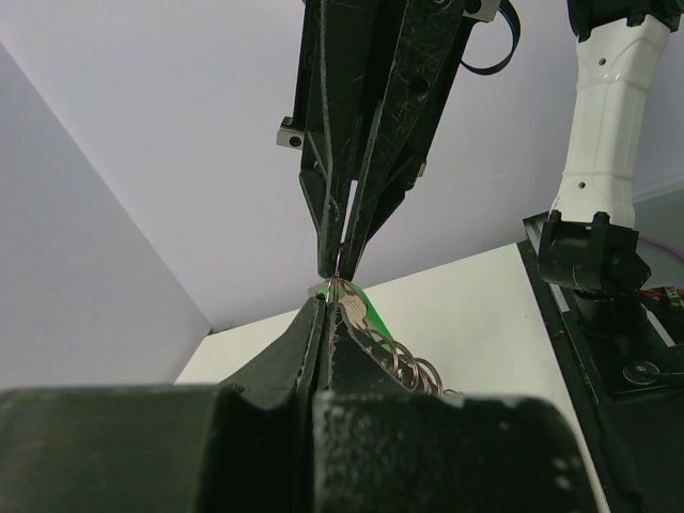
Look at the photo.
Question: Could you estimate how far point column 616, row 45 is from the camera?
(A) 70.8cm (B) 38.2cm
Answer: B

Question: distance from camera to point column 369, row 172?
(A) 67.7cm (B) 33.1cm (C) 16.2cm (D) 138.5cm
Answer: C

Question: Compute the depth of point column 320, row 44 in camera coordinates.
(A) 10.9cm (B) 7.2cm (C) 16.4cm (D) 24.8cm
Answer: C

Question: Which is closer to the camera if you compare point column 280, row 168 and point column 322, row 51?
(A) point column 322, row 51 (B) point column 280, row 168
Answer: A

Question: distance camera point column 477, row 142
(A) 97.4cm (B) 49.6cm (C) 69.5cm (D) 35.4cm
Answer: C

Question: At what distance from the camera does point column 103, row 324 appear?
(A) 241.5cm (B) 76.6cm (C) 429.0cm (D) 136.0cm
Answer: B

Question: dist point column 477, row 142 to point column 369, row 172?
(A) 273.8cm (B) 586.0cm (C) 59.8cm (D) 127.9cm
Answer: C

